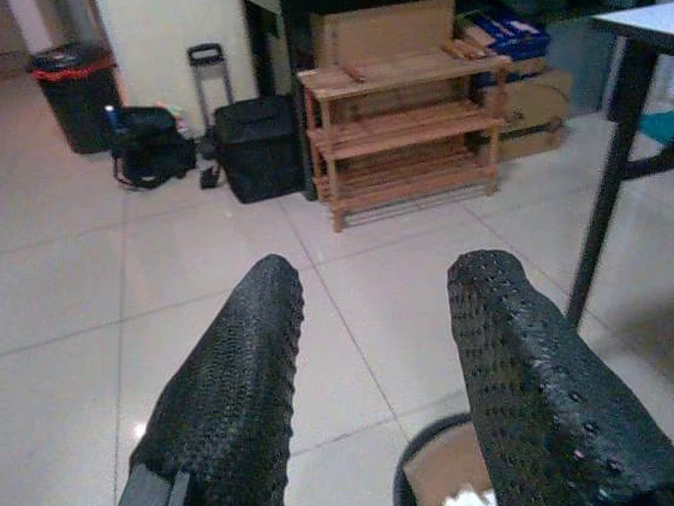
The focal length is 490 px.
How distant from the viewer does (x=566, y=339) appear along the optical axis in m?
0.070

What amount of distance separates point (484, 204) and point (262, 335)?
1557 millimetres

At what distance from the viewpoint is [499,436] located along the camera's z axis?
75 mm

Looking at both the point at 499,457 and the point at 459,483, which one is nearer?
the point at 499,457

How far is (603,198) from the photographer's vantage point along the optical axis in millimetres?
827

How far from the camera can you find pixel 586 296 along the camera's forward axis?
905mm

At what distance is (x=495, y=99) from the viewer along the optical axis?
1447 mm

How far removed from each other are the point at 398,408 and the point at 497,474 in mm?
969

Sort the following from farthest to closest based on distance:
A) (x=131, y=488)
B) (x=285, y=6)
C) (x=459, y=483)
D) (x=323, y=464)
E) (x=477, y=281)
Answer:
1. (x=285, y=6)
2. (x=323, y=464)
3. (x=459, y=483)
4. (x=477, y=281)
5. (x=131, y=488)

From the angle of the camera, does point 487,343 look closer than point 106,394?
Yes

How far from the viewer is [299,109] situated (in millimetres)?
1487

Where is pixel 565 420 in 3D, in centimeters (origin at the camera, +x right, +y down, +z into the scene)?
(2.8, 2.0, 6.0)

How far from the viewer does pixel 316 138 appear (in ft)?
4.699

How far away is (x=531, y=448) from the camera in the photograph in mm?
66

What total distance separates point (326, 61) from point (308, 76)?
0.319 ft

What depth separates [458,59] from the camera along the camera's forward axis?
4.644 ft

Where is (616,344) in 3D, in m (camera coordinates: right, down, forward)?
(0.604, 0.197, 1.062)

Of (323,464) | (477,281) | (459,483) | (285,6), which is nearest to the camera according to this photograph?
(477,281)

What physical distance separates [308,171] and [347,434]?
2.975 feet

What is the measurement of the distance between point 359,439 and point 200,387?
0.955 m

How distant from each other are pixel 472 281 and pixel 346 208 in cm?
138.3

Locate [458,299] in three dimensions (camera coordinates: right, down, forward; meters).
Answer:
(0.023, 0.009, 0.095)

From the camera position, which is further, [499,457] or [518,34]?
[518,34]
